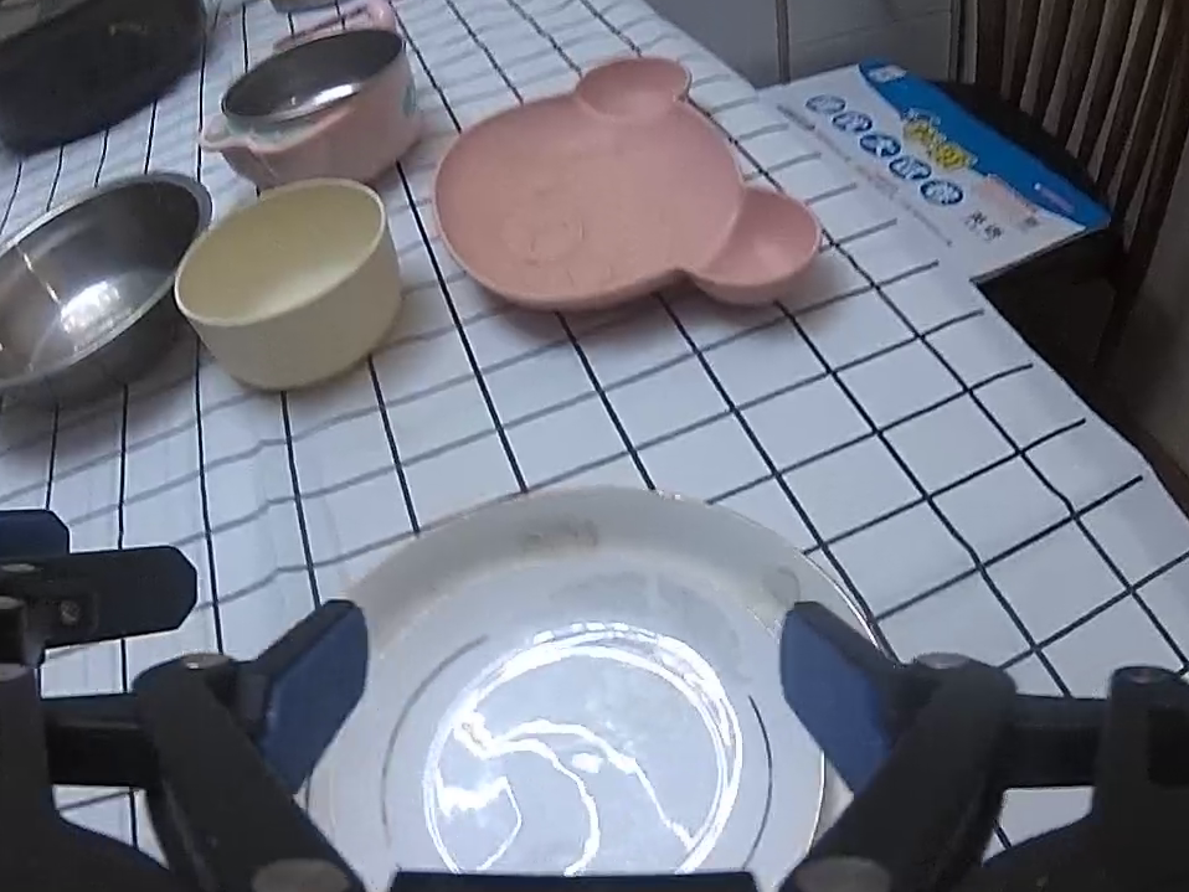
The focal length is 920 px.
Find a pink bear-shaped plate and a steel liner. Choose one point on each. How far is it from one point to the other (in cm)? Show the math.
Pink bear-shaped plate: at (617, 205), depth: about 48.5 cm
Steel liner: at (324, 108), depth: about 48.8 cm
Difference across the image: about 17.5 cm
Depth difference = 48.8 - 48.5 = 0.3 cm
Straight-line distance = sqrt(difference across the image^2 + depth difference^2) = sqrt(17.5^2 + 0.3^2) = 17.5 cm
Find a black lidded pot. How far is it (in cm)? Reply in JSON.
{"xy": [78, 45], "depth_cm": 64.3}
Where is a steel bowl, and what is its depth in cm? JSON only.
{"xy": [68, 289], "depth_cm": 51.8}
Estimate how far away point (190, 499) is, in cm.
39.6
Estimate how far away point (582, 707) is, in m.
0.295
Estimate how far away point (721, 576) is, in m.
0.303
